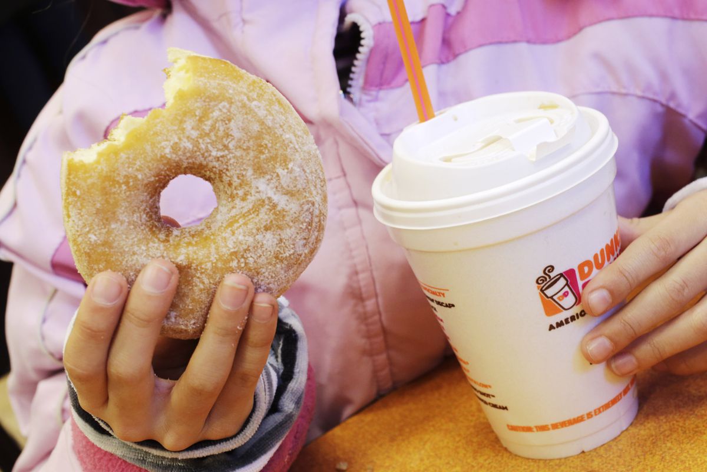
In the real scene, the bitten donut seen at (210, 151) and the white plastic lid seen at (489, 160) are separated by 3.9 in, point to point.
From the spot at (552, 29) to the spot at (119, 346) it is 10.2 in.
The distance between the lens and the white plastic lid is 13.3 in.
Relative to the camera, the bitten donut seen at (210, 151) sits at a depth of 12.6 in.
From the viewpoint of this photo, the spot at (475, 259) is 13.4 in away.
The estimated distance from the spot at (469, 275) to the spot at (475, 259) is 0.3 in.
The spot at (469, 275) lies at roughly 13.6 in from the camera.
The depth of the spot at (552, 29) is 18.0 in.
